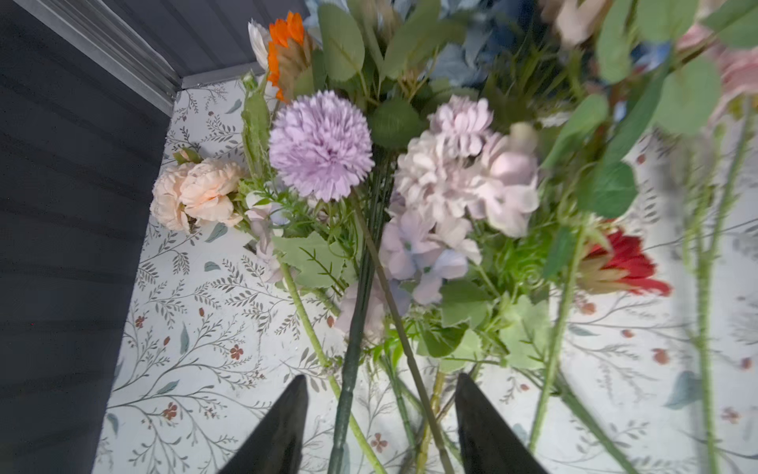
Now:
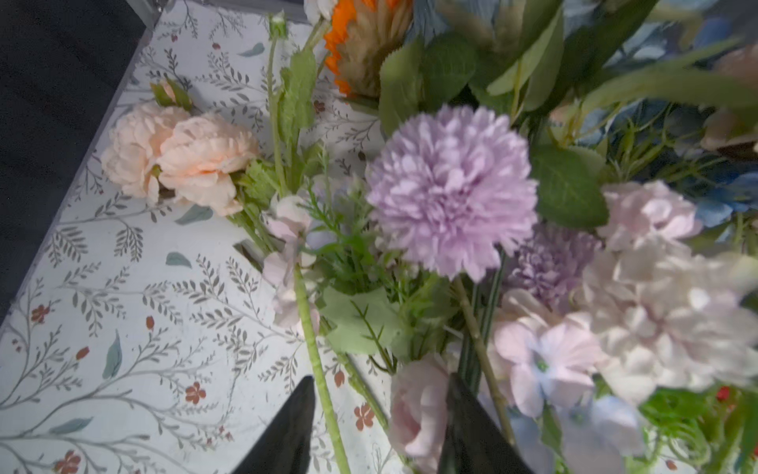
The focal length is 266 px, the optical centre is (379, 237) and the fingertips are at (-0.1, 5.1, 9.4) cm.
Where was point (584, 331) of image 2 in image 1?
[417, 211]
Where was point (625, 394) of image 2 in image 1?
[453, 243]
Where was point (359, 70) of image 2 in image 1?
[292, 94]
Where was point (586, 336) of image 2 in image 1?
[420, 213]
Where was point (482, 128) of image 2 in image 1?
[309, 101]
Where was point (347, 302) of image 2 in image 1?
[298, 249]
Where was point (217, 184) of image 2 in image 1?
[218, 203]
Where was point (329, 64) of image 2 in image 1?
[279, 97]
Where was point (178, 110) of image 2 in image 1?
[189, 164]
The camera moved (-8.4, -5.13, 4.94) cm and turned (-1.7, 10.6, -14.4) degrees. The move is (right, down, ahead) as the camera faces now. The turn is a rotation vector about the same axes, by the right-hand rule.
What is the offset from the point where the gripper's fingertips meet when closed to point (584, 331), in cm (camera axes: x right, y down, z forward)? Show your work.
Match in image 1: (417, 211)
Lens distortion: small
With the camera's turn undone = (417, 211) rotated by (1.7, -10.6, 14.4) degrees = (374, 207)
Shift in x = 374 - 584 = -210 px
Pixels from centre = 374 - 379 = -5 px
Depth = (focal length * move right - pixels from centre * move ahead) / shift = (266 * (-8.4) - (-5) * 4.94) / (-210) = (-2234.4 - (-24.7)) / (-210) = -2209.7 / (-210) = 10.5 cm
Right of the camera: about 8.1 cm
Down from the camera: about 3.5 cm
Offset = (right, down, depth) - fingertips = (8.1, 3.5, 10.5) - (-0.1, 5.1, 9.4) = (8.2, -1.6, 1.1) cm
Would closing now pinch that exact spot? no
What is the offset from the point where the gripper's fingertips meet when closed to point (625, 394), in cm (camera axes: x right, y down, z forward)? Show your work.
Match in image 1: (453, 243)
Lens distortion: small
With the camera's turn undone = (453, 243) rotated by (1.7, -10.6, 14.4) degrees = (400, 247)
Shift in x = 400 - 625 = -225 px
Pixels from centre = 400 - 379 = 21 px
Depth = (focal length * move right - pixels from centre * move ahead) / shift = (266 * (-8.4) - 21 * 4.94) / (-225) = (-2234.4 - 103.74) / (-225) = -2338.14 / (-225) = 10.4 cm
Right of the camera: about 9.7 cm
Down from the camera: about 5.8 cm
Offset = (right, down, depth) - fingertips = (9.7, 5.8, 10.4) - (-0.1, 5.1, 9.4) = (9.8, 0.7, 1.0) cm
Would closing now pinch that exact spot? no
